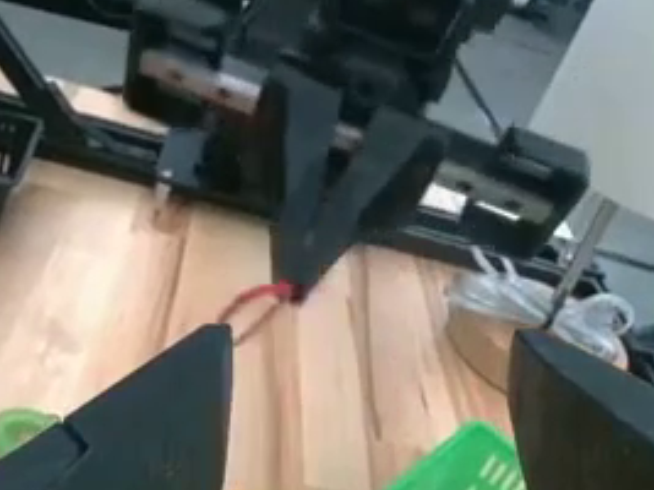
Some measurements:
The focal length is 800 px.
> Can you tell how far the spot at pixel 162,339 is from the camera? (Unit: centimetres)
Around 52.8 cm.
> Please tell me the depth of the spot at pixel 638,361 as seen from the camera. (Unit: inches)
Around 26.4 in.
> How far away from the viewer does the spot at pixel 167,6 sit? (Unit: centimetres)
Around 28.7 cm.
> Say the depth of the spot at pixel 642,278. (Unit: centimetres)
Around 301.1 cm.
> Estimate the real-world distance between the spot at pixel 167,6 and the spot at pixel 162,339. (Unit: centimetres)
Around 28.8 cm.
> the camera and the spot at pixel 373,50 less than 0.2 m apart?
Nope.
